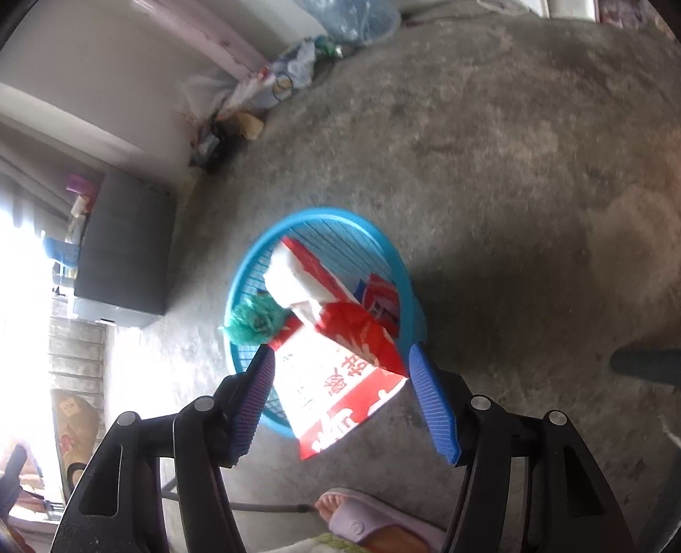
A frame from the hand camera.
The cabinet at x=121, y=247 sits 31.7 inches from the camera.
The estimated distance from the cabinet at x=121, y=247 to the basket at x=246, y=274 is 33.5 inches.
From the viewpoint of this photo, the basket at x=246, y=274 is 14.1 inches away.
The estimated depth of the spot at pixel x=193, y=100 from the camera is 34.8 inches.
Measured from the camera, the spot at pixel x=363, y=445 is 16.1 inches away.
